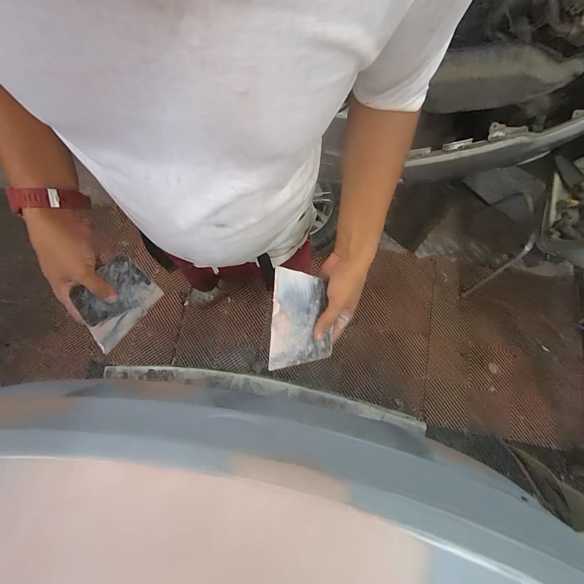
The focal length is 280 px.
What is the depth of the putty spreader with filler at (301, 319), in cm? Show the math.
Opposite edges: (282, 266), (274, 370)
Physical size ≈ 15.4 cm
Size in the image = √((282 - 274)² + (370 - 266)²) = 104 px
Distance from the camera = focal length · physical size / size in the image = 280 · 15.4 / 104 = 41.5 cm
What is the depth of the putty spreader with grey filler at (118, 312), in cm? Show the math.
Opposite edges: (89, 332), (147, 274)
Physical size ≈ 12.6 cm
Size in the image = √((147 - 89)² + (332 - 274)²) = 82 px
Distance from the camera = focal length · physical size / size in the image = 280 · 12.6 / 82 = 43.0 cm
